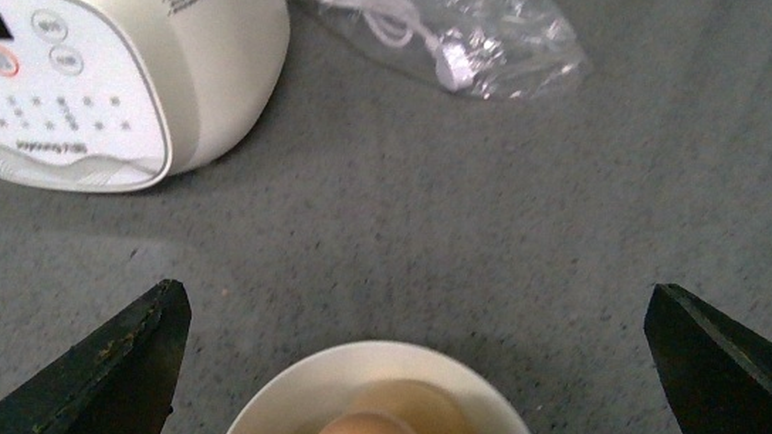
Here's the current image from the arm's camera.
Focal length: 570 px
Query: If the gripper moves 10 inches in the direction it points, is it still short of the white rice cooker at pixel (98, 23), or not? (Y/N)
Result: N
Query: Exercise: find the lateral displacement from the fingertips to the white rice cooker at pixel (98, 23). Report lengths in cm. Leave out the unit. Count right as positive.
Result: -12.9
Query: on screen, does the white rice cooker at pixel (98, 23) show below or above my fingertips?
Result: above
